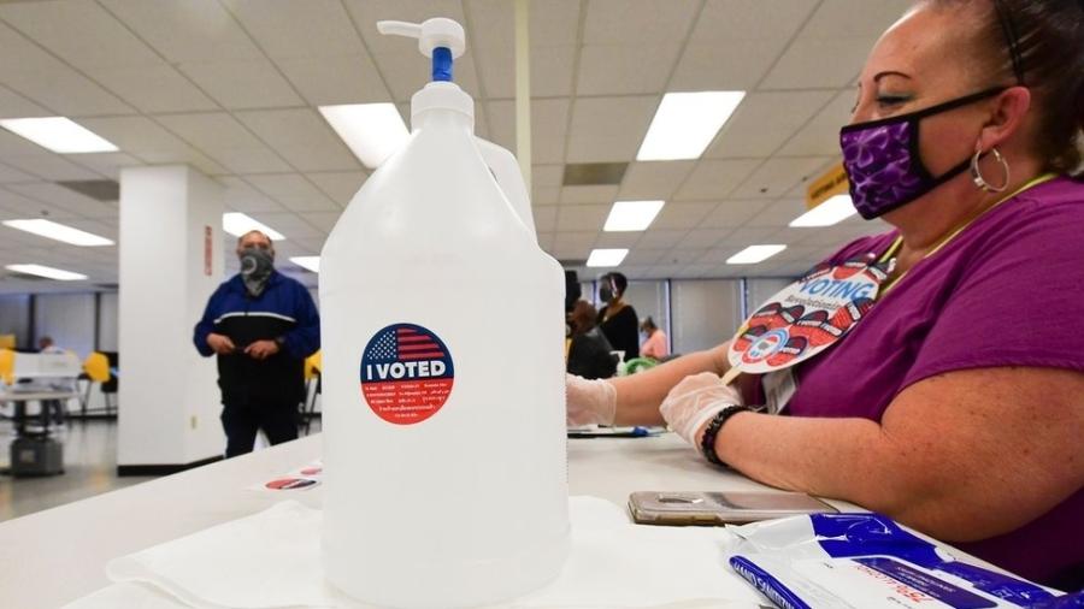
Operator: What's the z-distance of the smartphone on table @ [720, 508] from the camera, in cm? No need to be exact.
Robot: Roughly 44 centimetres
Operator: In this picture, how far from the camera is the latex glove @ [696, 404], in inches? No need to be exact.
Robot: Roughly 25 inches
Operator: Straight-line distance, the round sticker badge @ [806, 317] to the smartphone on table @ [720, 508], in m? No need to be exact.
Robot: Roughly 0.27 metres
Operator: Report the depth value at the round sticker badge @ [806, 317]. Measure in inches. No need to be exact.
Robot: Roughly 26 inches
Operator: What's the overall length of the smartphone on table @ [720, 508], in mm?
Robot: Roughly 136 millimetres
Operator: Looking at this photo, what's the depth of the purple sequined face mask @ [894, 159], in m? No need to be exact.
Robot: Roughly 0.62 metres
